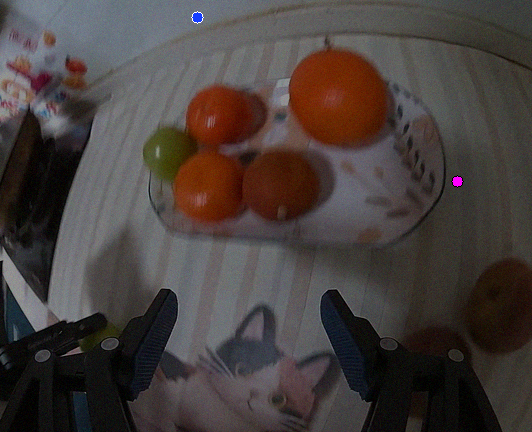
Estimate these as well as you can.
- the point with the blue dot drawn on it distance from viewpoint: 26.7 cm.
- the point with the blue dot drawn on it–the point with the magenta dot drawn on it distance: 37.2 cm.
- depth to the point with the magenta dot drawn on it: 17.0 cm.
